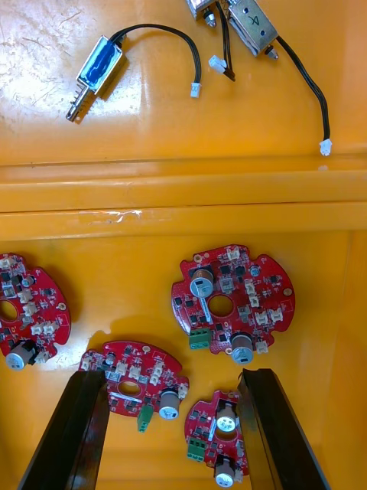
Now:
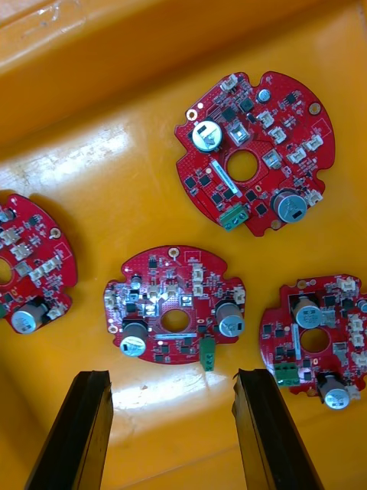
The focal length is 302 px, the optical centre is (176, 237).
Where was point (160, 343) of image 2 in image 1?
[112, 398]
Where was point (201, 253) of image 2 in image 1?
[166, 356]
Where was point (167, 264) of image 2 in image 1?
[138, 354]
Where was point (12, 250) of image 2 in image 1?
[23, 307]
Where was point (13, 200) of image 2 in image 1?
[37, 271]
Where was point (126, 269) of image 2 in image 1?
[106, 347]
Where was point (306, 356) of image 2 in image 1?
[215, 440]
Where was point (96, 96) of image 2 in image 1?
hidden
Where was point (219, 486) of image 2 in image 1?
out of view
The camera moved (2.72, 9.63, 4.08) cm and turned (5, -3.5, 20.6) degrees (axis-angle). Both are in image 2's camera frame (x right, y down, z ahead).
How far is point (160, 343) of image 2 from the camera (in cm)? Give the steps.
Same point in image 1: (112, 398)
Lens distortion: small
With the camera's turn undone = (112, 398) rotated by (-5, 3.5, -20.6) degrees = (196, 442)
Parallax in y = 442 − 343 = 99 px
Pixels from centre = 442 − 237 = 205 px
Depth = (focal length × move down − pixels from centre × move ahead) / parallax = (302 × 9.63 − 205 × 4.08) / 99 = (2908.26 − 836.4) / 99 = 2071.86 / 99 = 20.9 cm
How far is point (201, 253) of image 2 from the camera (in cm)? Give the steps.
Same point in image 1: (166, 356)
Lens distortion: small
With the camera's turn undone = (166, 356) rotated by (-5, 3.5, -20.6) degrees = (233, 380)
Parallax in y = 380 − 253 = 127 px
Pixels from centre = 380 − 237 = 143 px
Depth = (focal length × move down − pixels from centre × move ahead) / parallax = (302 × 9.63 − 143 × 4.08) / 127 = (2908.26 − 583.44) / 127 = 2324.82 / 127 = 18.3 cm
